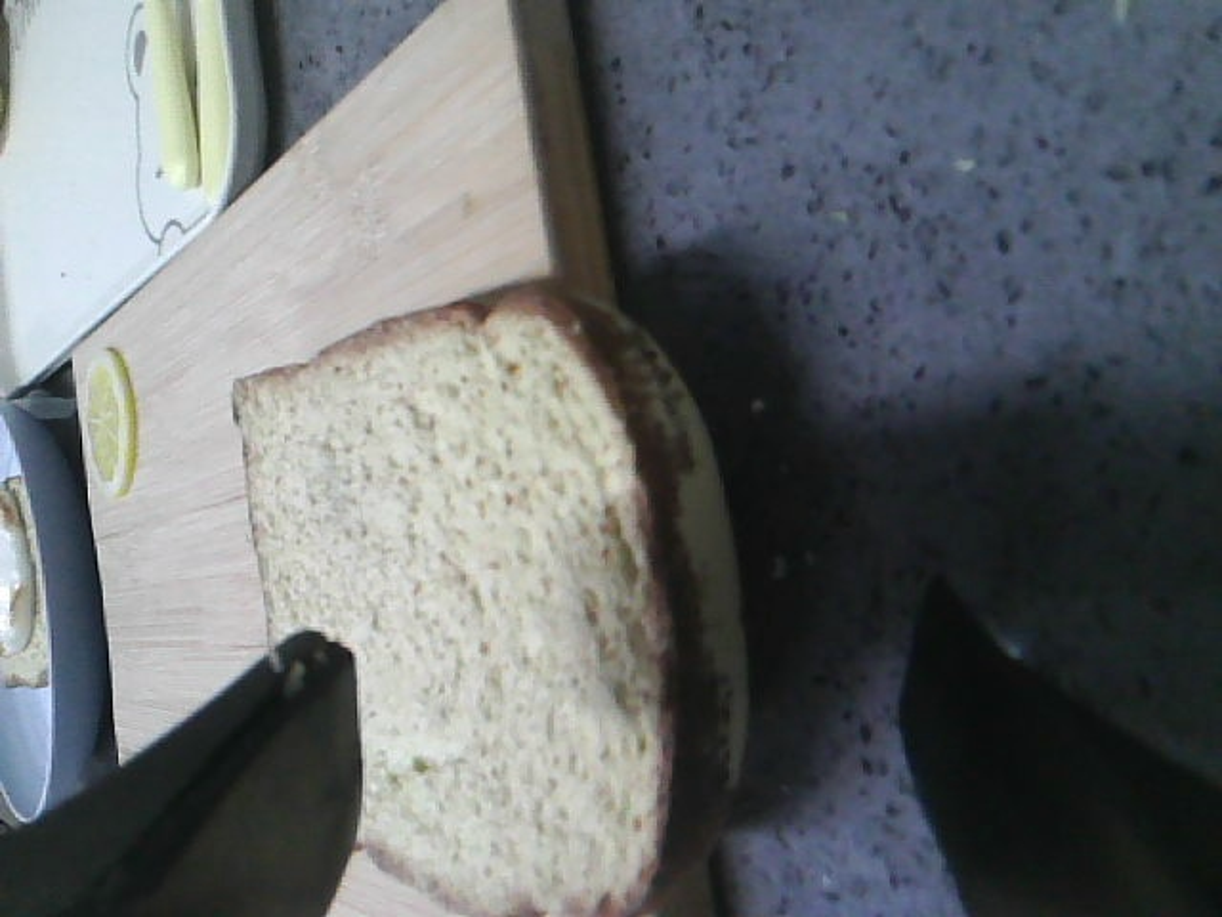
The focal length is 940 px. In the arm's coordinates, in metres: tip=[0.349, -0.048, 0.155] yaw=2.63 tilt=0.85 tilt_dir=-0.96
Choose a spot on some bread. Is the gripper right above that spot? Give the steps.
Bread: pixel (485, 488)
Where the gripper would land: (856, 624)
Error right in the image ≈ -0.052 m
Error up in the image ≈ 0.023 m
Image right, in the arm's axes = (cos(yaw), sin(yaw)) = (cos(2.63), sin(2.63)) = (-0.872, 0.490)
Image up, in the arm's axes = (-sin(yaw), cos(yaw)) = (-0.490, -0.872)
Move = error right × image right + error up × image up = -0.052 × (-0.872, 0.490) + 0.023 × (-0.490, -0.872) = (0.034, -0.046) m
Target = tip + move = (0.349, -0.048) + (0.034, -0.046) = (0.383, -0.094) m
Length of the move = √(0.034² + (-0.046)²) = 0.057 m
Lined up (within 0.02 m)? 0.057 ≥ 0.02, so no
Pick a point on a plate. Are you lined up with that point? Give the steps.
Plate: pixel (65, 765)
Where the gripper would land: (856, 624)
Error right in the image ≈ -0.425 m
Error up in the image ≈ -0.126 m
Image right, in the arm's axes = (cos(yaw), sin(yaw)) = (cos(2.63), sin(2.63)) = (-0.872, 0.490)
Image up, in the arm's axes = (-sin(yaw), cos(yaw)) = (-0.490, -0.872)
Move = error right × image right + error up × image up = -0.425 × (-0.872, 0.490) + (-0.126) × (-0.490, -0.872) = (0.432, -0.098) m
Target = tip + move = (0.349, -0.048) + (0.432, -0.098) = (0.781, -0.146) m
Length of the move = √(0.432² + (-0.098)²) = 0.443 m
Lined up (within 0.02 m)? 0.443 ≥ 0.02, so no
